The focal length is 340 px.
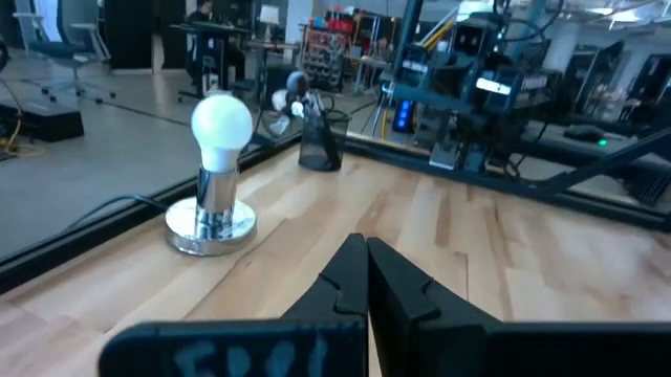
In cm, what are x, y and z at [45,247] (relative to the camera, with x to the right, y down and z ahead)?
(-26.2, 5.0, 30.0)

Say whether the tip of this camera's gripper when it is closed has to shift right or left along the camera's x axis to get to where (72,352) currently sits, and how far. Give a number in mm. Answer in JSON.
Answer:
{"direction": "left", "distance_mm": 192}

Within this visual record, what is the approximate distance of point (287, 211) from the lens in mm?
462

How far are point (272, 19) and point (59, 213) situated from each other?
11.011 ft

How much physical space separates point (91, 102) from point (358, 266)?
4.733m

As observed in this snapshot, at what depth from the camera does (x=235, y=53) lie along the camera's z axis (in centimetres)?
422.4

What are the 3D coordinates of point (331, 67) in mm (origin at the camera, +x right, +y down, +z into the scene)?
(-89, -1628, 4443)

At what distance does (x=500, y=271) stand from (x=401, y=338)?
1.261 ft

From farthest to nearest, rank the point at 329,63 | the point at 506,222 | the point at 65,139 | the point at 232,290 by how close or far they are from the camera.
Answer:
the point at 329,63, the point at 65,139, the point at 506,222, the point at 232,290

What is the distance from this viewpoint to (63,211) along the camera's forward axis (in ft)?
6.082

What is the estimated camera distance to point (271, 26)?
423.7 centimetres

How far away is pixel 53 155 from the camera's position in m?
2.469

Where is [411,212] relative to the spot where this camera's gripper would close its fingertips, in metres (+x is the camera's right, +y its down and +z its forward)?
(0.101, 0.012, 0.407)

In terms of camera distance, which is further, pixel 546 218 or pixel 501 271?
pixel 546 218

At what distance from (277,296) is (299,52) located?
4584 millimetres

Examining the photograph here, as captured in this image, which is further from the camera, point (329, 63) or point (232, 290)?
point (329, 63)

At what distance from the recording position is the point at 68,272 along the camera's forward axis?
0.294 meters

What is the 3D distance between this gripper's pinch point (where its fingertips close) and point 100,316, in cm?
25.6

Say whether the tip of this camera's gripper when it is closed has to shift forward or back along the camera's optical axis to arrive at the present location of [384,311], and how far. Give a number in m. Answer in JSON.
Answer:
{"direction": "back", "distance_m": 0.030}

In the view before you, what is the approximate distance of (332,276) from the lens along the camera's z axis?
0.075 m

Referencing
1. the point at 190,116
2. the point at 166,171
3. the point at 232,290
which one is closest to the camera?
the point at 232,290

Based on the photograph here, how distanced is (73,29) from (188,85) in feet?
4.564

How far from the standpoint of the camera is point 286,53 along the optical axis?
4.444m

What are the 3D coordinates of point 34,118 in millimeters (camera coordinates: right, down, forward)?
(-2427, -580, 2676)

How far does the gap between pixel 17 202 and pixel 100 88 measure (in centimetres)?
290.4

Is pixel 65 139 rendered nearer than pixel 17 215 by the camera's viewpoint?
No

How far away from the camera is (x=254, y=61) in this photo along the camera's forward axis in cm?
432.6
